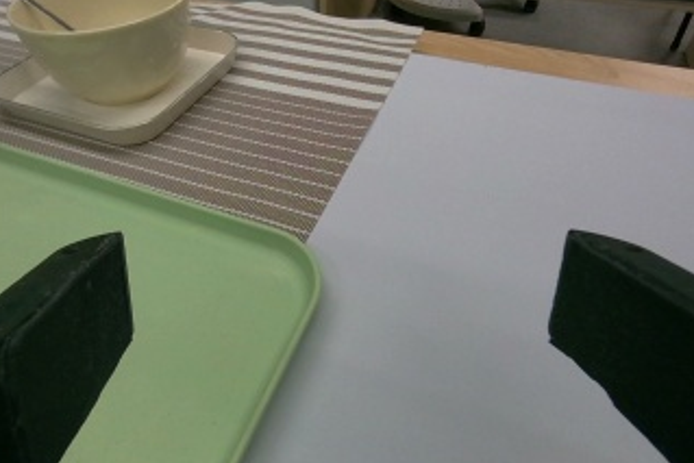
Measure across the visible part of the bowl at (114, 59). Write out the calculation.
Actual size ≈ 10.3 cm
Edge pixels: (18, 35), (186, 35)
Apparent size = 186 - 18 = 168 px
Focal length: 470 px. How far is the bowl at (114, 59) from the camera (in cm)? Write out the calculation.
Distance from the camera = focal length * actual size / apparent size = 470 * 10.3 / 168 = 28.8 cm
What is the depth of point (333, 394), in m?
0.191
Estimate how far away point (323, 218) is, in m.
0.261
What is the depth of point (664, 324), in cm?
7.6
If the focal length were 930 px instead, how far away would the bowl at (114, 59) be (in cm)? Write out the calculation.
Distance from the camera = focal length * actual size / apparent size = 930 * 10.3 / 168 = 57.0 cm
